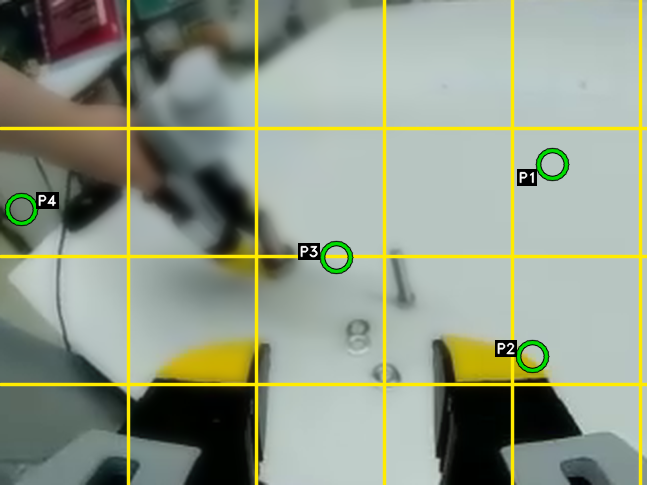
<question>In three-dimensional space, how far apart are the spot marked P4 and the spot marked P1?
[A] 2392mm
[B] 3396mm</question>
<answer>A</answer>
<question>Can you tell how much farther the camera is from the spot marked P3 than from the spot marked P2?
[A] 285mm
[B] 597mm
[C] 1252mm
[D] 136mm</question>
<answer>D</answer>
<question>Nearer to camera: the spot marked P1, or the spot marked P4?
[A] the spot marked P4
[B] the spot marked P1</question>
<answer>B</answer>
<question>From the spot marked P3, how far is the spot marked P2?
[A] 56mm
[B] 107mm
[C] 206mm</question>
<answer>C</answer>
